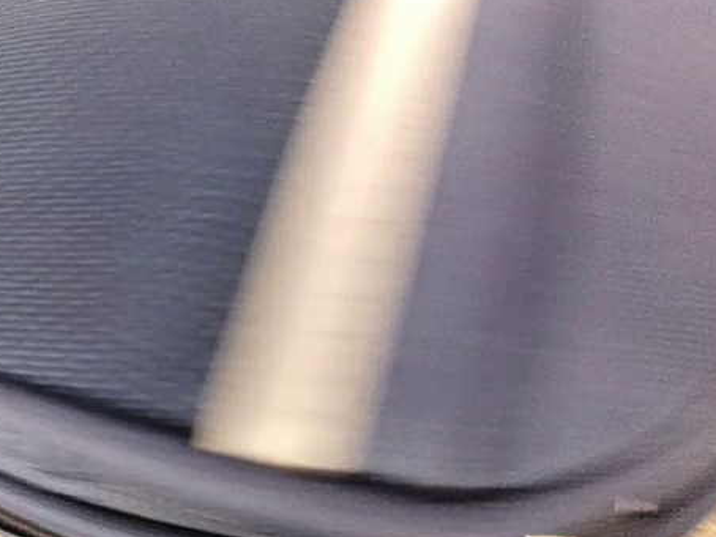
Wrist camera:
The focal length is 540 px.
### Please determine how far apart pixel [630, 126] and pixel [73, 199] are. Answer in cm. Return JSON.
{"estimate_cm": 15.3}

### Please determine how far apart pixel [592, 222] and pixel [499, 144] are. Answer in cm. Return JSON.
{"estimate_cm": 3.1}

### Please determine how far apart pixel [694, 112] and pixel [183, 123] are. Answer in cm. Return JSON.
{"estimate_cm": 15.0}

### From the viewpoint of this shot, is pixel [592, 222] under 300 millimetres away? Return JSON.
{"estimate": true}

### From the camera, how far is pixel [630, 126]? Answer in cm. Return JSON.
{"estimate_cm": 14.0}

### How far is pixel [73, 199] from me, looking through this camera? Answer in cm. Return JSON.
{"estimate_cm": 12.1}

